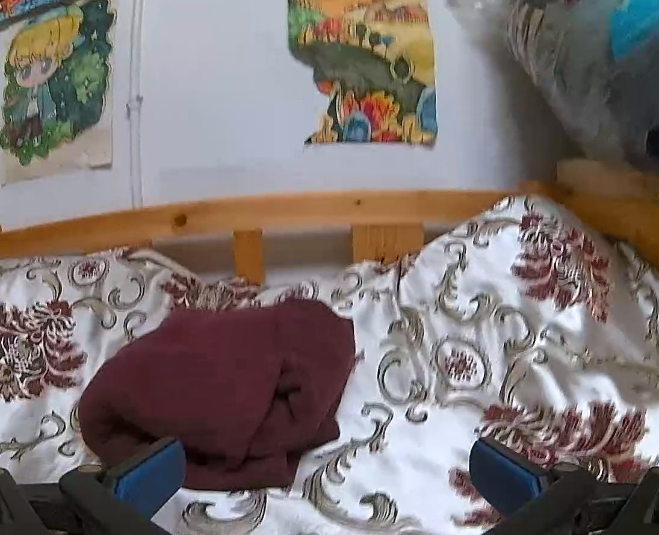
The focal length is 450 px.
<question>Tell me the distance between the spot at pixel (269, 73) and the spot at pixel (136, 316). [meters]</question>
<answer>0.465 meters</answer>
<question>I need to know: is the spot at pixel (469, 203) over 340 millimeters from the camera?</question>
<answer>Yes</answer>
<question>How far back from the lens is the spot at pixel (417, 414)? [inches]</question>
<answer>15.0 inches</answer>
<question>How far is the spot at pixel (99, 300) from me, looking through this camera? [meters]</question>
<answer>0.570 meters</answer>
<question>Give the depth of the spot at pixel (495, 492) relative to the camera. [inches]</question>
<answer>3.9 inches</answer>
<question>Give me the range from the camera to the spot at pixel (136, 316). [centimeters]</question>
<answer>58.8 centimeters</answer>
